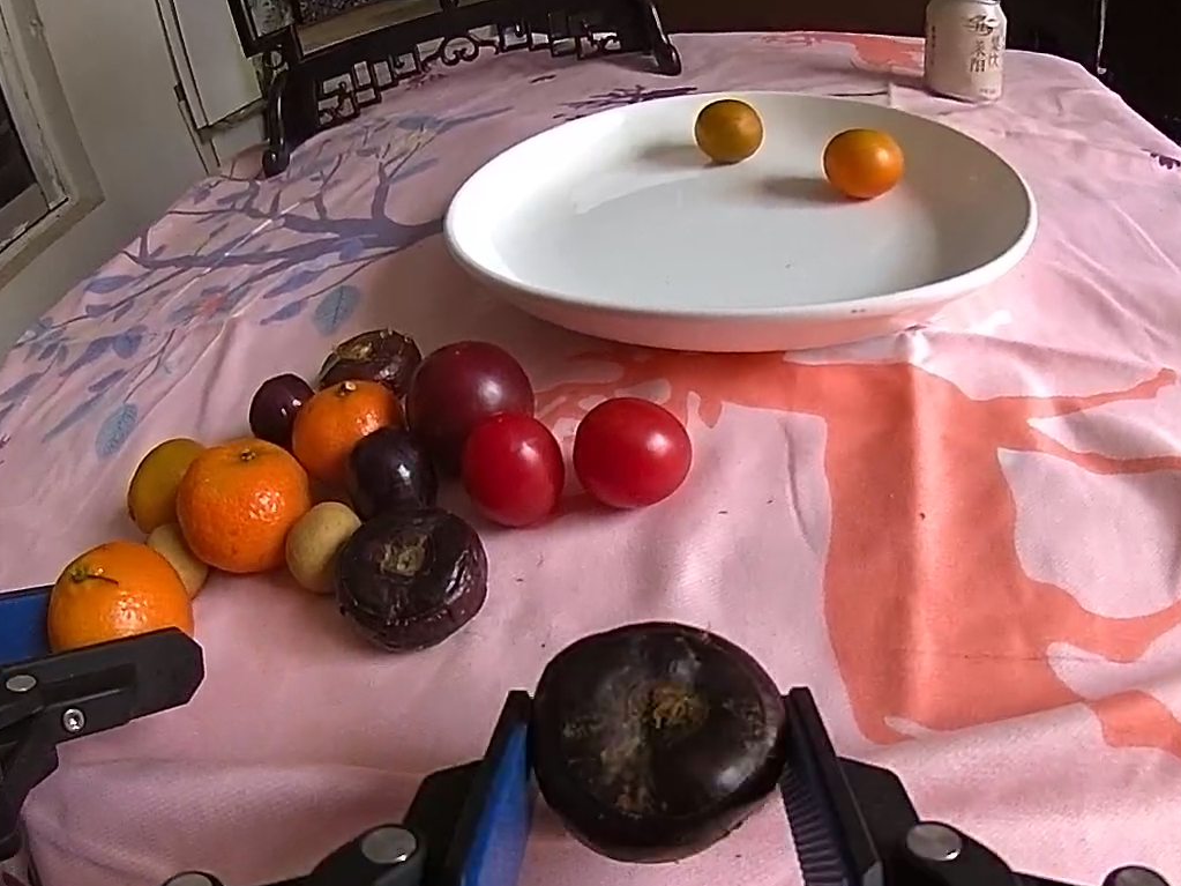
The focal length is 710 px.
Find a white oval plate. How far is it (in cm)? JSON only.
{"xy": [558, 237], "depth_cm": 30.4}
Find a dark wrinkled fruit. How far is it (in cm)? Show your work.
Location: (658, 737)
Edges: (532, 741), (780, 741)
Apparent span = 780 - 532 = 248 px
Real span ≈ 3.9 cm
Distance from the camera = focal length · real span / apparent span = 710 · 3.9 / 248 = 11.2 cm
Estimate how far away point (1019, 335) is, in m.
0.232
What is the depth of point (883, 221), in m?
0.289
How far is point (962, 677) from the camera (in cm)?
15.4
